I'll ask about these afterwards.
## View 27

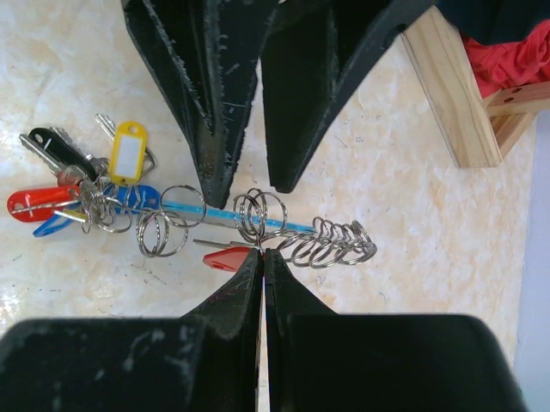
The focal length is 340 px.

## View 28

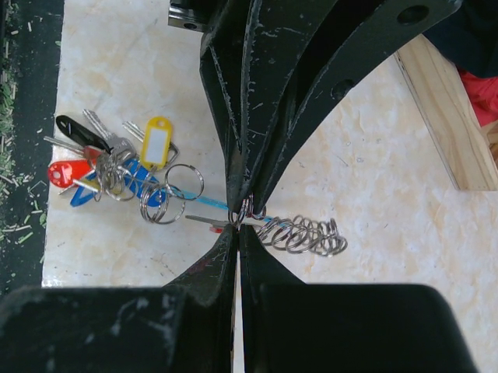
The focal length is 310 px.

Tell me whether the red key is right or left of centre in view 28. Left
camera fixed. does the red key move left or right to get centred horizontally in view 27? Right
